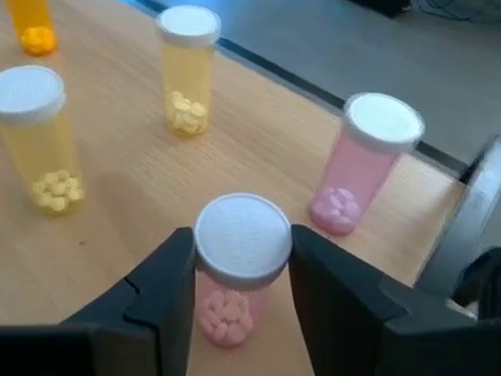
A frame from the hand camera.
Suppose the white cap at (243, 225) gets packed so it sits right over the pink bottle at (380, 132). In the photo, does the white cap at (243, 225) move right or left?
right
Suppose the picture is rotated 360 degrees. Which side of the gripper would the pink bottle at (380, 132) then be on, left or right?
right
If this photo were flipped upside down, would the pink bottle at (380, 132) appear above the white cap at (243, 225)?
no
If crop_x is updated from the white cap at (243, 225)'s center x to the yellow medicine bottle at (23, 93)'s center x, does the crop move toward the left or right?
left
